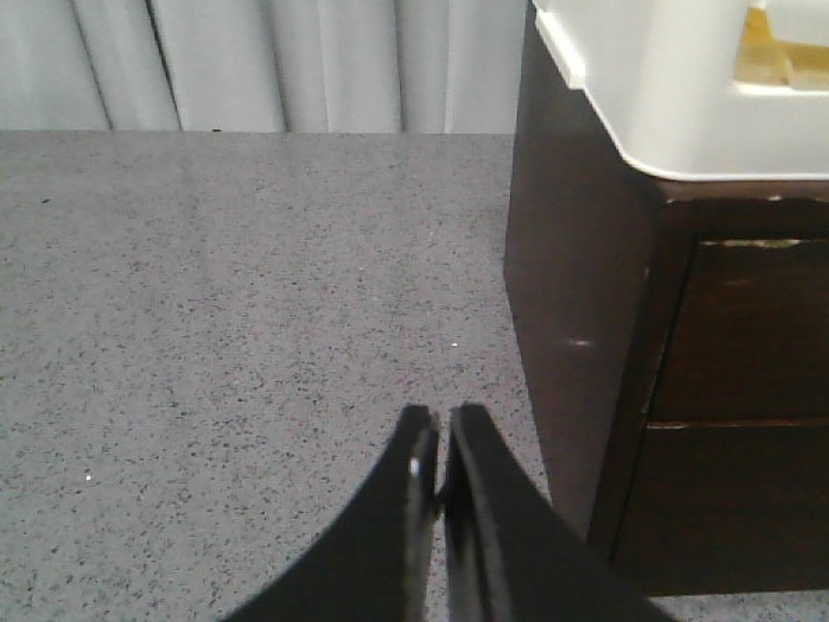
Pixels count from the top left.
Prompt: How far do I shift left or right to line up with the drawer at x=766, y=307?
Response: right: 10.3 cm

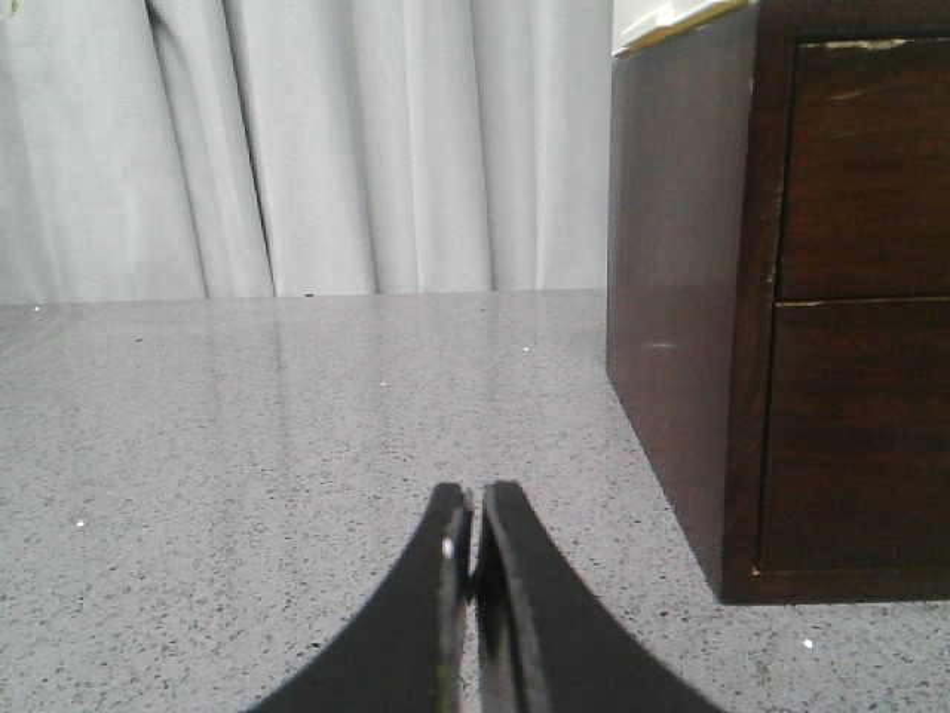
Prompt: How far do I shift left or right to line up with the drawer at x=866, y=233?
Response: right: 12.4 cm

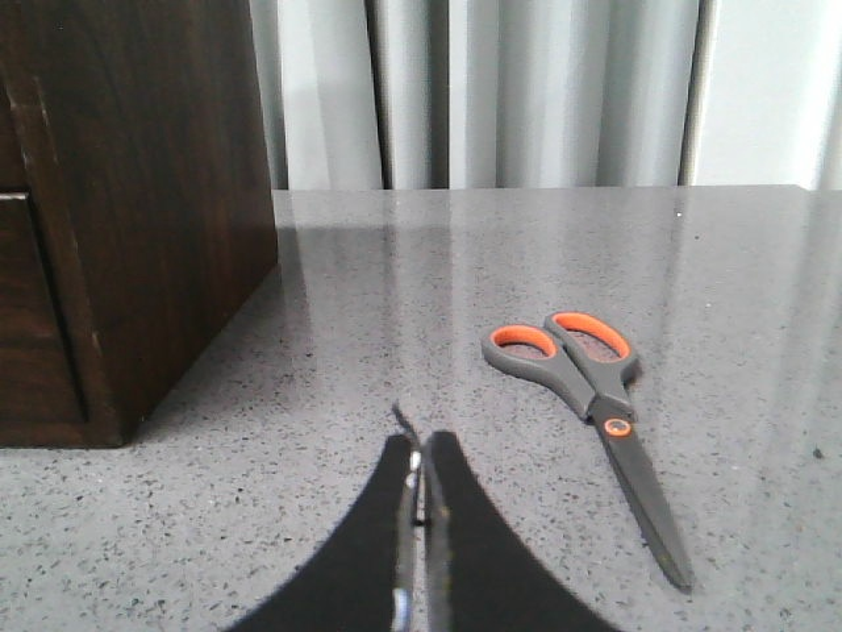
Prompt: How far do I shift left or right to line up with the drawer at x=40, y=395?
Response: left: 16.2 cm

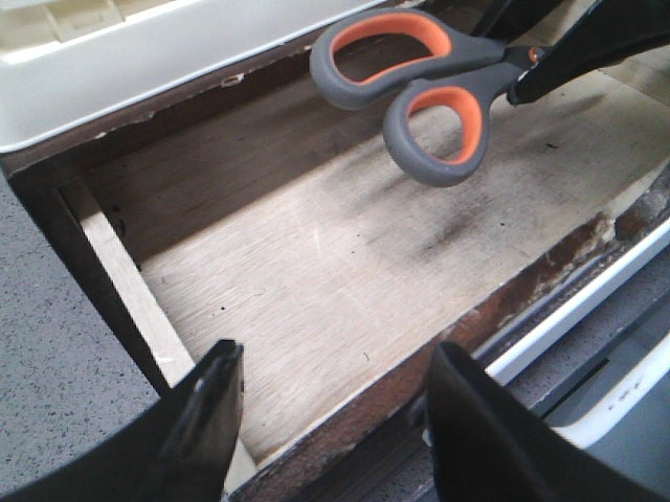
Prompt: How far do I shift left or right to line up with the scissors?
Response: right: 5.9 cm

